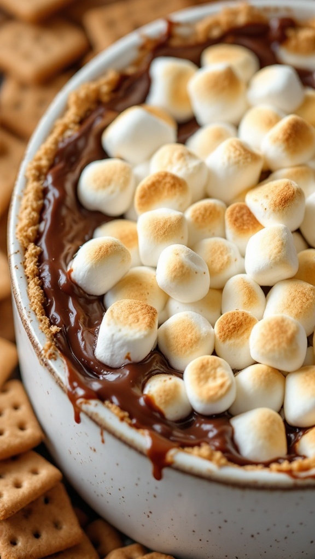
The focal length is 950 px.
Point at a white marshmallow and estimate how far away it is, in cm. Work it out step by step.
Position in the image: (138, 134)
Edges: (103, 146), (174, 121)
Apparent size = √((174 - 103)² + (146 - 121)²) = 75 px
Physical size ≈ 2.8 cm
Distance from the camera = focal length · physical size / apparent size = 950 · 2.8 / 75 = 35.5 cm
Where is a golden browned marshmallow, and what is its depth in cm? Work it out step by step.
Position in the image: (234, 338)
Edges: (234, 310), (234, 368)
Apparent size = 368 - 310 = 58 px
Physical size ≈ 1.9 cm
Distance from the camera = focal length · physical size / apparent size = 950 · 1.9 / 58 = 31.1 cm
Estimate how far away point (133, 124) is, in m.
0.356
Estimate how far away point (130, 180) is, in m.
0.347
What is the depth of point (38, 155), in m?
0.359
